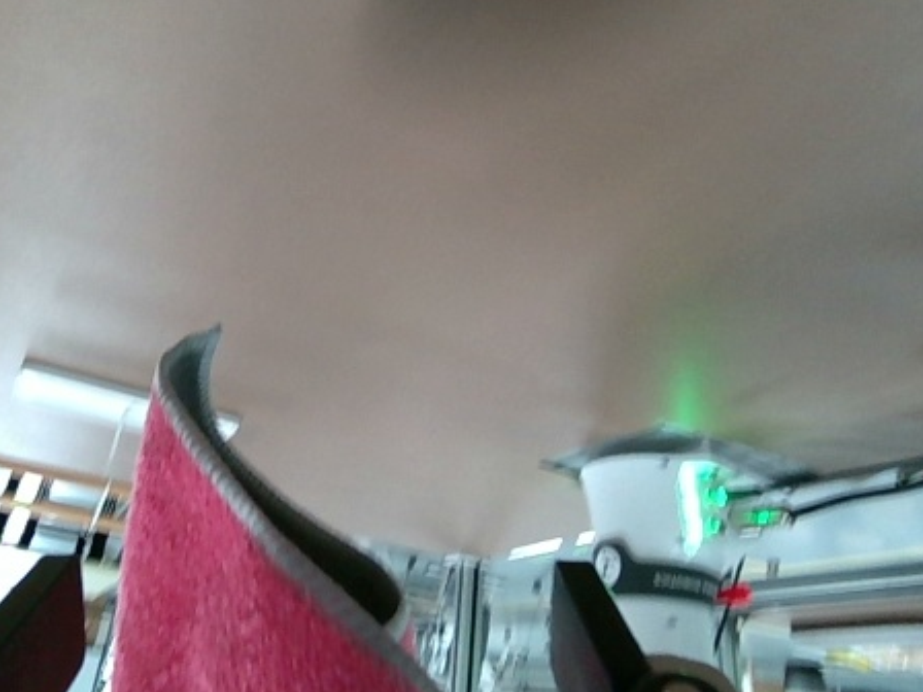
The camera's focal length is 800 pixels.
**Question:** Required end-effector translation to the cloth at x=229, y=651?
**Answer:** left: 0.021 m / down: 0.020 m / forward: 0.005 m

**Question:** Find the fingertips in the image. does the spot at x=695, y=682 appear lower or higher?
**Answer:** lower

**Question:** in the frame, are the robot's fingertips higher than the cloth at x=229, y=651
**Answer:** yes

